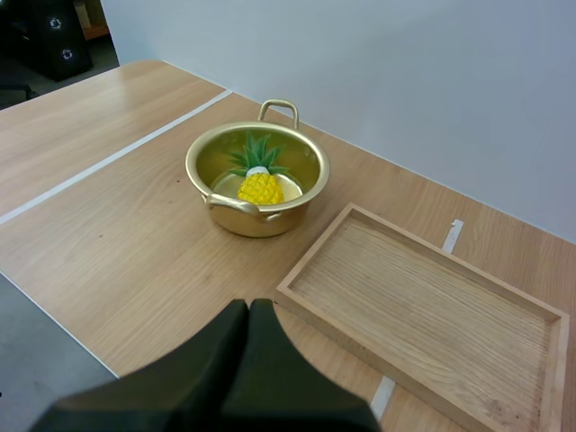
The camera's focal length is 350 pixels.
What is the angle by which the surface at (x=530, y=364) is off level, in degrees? 0
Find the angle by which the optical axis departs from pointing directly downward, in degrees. 44
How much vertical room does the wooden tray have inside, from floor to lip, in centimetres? 1.5
